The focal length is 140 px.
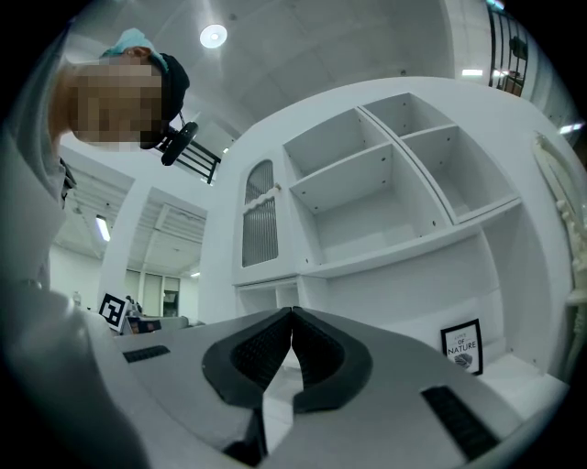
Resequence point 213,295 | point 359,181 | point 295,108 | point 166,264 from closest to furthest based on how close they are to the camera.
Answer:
point 359,181 → point 213,295 → point 295,108 → point 166,264

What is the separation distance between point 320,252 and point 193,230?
99.35 inches

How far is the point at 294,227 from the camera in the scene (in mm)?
439

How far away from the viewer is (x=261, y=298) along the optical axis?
568 millimetres

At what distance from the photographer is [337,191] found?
1.784ft

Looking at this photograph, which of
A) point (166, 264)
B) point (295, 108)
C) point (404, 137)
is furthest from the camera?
point (166, 264)

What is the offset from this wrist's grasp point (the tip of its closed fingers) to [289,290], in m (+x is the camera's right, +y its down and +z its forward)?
(-0.015, 0.196, 0.512)

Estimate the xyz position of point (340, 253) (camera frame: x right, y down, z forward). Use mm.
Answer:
(198, 68, 569)

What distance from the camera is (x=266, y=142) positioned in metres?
1.298

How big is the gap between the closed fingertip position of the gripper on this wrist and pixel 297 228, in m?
0.356

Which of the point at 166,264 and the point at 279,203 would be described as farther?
the point at 166,264

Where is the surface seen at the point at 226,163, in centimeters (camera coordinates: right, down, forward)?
(-105.7, -115.1, 187.5)

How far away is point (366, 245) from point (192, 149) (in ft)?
9.448

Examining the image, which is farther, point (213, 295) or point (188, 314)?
point (188, 314)

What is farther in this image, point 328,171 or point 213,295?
point 213,295

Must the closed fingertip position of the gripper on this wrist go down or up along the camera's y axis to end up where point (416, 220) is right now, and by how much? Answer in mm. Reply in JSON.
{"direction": "up", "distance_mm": 112}

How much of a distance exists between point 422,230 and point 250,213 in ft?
2.110

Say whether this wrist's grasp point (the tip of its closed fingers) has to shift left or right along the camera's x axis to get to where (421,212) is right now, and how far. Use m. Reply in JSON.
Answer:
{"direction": "right", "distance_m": 0.395}

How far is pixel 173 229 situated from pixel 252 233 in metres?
2.495

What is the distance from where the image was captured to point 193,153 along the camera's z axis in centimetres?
183.4

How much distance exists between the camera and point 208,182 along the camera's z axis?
1954 mm

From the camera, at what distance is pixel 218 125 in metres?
2.541

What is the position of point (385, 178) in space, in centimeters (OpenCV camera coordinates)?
(37.2, -24.2, 47.8)

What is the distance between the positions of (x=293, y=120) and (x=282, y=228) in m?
1.389

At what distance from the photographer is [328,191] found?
21.29 inches

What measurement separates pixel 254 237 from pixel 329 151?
0.606m

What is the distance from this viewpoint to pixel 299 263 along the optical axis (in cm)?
39.2
